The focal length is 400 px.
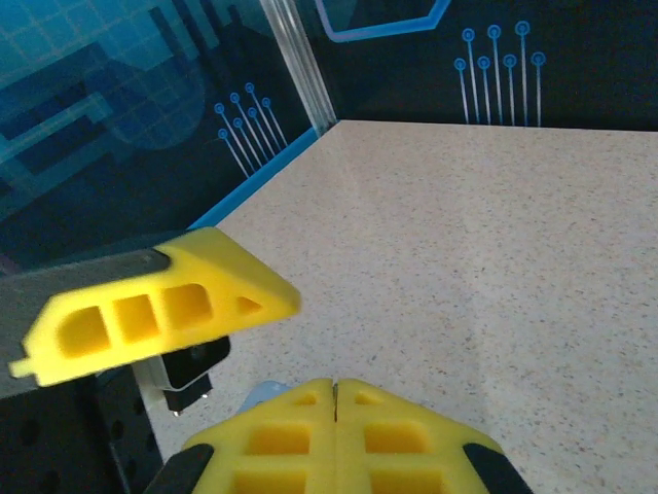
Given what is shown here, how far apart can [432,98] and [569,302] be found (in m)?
0.44

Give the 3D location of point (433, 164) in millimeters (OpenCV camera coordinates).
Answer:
(148, -125, 580)

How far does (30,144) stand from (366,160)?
0.48m

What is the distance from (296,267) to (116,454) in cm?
38.4

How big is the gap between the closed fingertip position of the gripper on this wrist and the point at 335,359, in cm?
30.2

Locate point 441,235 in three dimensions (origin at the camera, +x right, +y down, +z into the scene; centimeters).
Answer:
(12.8, -1.8, 46.3)

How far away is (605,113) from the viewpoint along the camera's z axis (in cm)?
51.0

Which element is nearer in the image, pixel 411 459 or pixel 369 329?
pixel 411 459

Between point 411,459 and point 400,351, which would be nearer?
point 411,459

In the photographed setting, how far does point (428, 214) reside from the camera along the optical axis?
19.64 inches

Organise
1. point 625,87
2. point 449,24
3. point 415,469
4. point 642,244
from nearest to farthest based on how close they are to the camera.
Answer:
point 415,469
point 642,244
point 625,87
point 449,24

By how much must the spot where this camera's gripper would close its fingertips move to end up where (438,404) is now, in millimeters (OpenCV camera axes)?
(85, 88, 227)

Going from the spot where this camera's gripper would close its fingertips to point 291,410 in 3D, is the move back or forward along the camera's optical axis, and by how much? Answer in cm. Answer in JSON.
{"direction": "back", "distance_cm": 1.7}

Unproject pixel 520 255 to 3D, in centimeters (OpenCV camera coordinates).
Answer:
(19.0, 0.5, 40.1)

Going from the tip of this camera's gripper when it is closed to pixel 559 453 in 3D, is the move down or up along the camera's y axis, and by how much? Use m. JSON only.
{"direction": "down", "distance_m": 0.101}

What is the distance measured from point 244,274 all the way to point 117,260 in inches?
1.12

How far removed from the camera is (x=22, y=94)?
1.720 feet

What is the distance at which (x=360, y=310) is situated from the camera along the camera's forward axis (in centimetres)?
42.2

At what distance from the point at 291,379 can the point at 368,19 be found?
1.899ft

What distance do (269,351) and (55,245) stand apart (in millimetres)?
400

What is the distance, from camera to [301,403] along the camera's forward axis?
7.9 centimetres

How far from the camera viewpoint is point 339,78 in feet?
2.58

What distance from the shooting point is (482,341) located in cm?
34.7

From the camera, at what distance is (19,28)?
507 millimetres

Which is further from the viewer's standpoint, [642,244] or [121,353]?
[642,244]

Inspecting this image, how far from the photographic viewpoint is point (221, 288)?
3.82 inches

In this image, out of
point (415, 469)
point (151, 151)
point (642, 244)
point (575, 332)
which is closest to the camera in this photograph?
point (415, 469)
